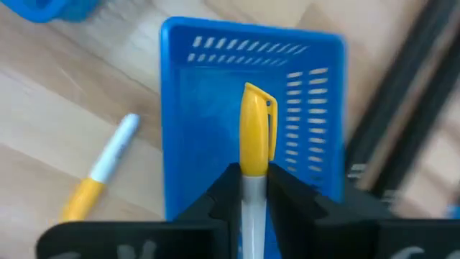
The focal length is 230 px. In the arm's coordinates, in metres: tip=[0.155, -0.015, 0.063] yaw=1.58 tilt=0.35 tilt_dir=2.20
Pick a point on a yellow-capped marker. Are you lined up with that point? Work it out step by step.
Yellow-capped marker: at (252, 136)
Where the gripper would land: (253, 171)
Gap right in the image ≈ -0.004 m
Gap up in the image ≈ 0.018 m
Image right, in the arm's axes = (cos(yaw), sin(yaw)) = (cos(1.58), sin(1.58)) = (-0.009, 1.000)
Image up, in the arm's axes = (-sin(yaw), cos(yaw)) = (-1.000, -0.009)
Move = gap right * image right + gap up * image up = -0.004 * (-0.009, 1.000) + 0.018 * (-1.000, -0.009) = (-0.018, -0.004) m
Target = tip + move = (0.155, -0.015) + (-0.018, -0.004) = (0.137, -0.019) m
Length of the move = sqrt((-0.018)^2 + (-0.004)^2) = 0.018 m
Lined up (within 0.02 m)? 0.018 < 0.02, so yes
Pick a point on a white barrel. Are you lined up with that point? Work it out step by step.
White barrel: at (251, 183)
Where the gripper would land: (253, 171)
Gap right in the image ≈ -0.004 m
Gap up in the image ≈ -0.001 m
Image right, in the arm's axes = (cos(yaw), sin(yaw)) = (cos(1.58), sin(1.58)) = (-0.009, 1.000)
Image up, in the arm's axes = (-sin(yaw), cos(yaw)) = (-1.000, -0.009)
Move = gap right * image right + gap up * image up = -0.004 * (-0.009, 1.000) + (-0.001) * (-1.000, -0.009) = (0.001, -0.004) m
Target = tip + move = (0.155, -0.015) + (0.001, -0.004) = (0.156, -0.019) m
Length of the move = sqrt(0.001^2 + (-0.004)^2) = 0.004 m
Lined up (within 0.02 m)? 0.004 < 0.02, so yes
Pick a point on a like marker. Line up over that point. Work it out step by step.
Like marker: at (100, 176)
Where the gripper would land: (253, 171)
Gap right in the image ≈ -0.082 m
Gap up in the image ≈ -0.021 m
Image right, in the arm's axes = (cos(yaw), sin(yaw)) = (cos(1.58), sin(1.58)) = (-0.009, 1.000)
Image up, in the arm's axes = (-sin(yaw), cos(yaw)) = (-1.000, -0.009)
Move = gap right * image right + gap up * image up = -0.082 * (-0.009, 1.000) + (-0.021) * (-1.000, -0.009) = (0.022, -0.082) m
Target = tip + move = (0.155, -0.015) + (0.022, -0.082) = (0.177, -0.097) m
Length of the move = sqrt(0.022^2 + (-0.082)^2) = 0.085 m
Lined up to begin with (within 0.02 m)? 0.085 >= 0.02, so no
